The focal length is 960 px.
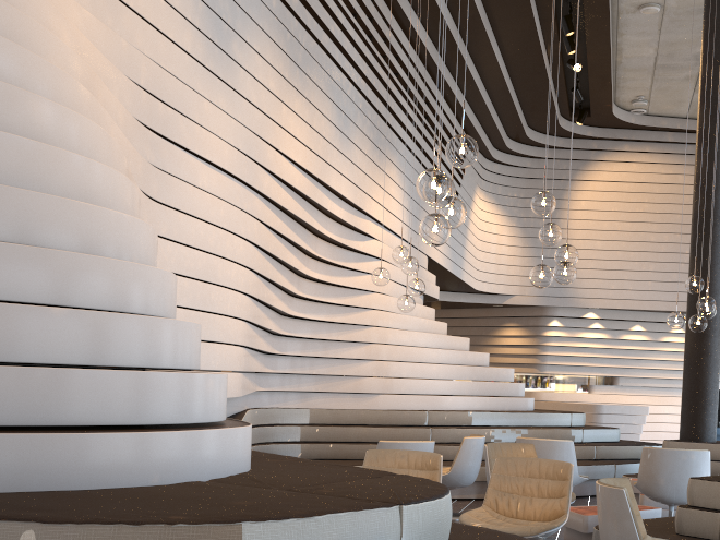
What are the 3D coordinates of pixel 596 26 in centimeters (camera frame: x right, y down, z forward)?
(310, -314, 1323)

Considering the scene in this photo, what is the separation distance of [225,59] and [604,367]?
14.7m

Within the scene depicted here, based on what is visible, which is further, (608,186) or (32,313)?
(608,186)

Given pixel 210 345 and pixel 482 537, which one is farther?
pixel 210 345

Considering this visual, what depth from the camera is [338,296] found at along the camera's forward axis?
984 centimetres

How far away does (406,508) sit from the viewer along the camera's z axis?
2657mm

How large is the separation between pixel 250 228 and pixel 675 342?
46.3 ft

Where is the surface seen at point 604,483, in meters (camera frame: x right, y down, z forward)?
(1.26, 1.09, 4.82)

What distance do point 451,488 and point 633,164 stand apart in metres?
11.3

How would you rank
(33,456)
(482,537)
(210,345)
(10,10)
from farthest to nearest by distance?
(210,345)
(10,10)
(482,537)
(33,456)

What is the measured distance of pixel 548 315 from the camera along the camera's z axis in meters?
18.2

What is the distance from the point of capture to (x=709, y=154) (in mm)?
10209

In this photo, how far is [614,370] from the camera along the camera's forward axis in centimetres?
1888

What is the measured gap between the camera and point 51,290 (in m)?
2.99

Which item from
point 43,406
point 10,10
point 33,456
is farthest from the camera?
point 10,10

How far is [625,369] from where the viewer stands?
18.9m

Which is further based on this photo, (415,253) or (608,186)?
(608,186)

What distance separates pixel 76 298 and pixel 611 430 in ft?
32.1

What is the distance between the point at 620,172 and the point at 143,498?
659 inches

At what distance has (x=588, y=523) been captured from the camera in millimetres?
6385

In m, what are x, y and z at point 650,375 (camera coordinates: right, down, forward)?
(5.81, 2.09, 19.01)

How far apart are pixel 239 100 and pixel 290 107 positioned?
1025 mm

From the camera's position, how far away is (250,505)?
2.47 meters
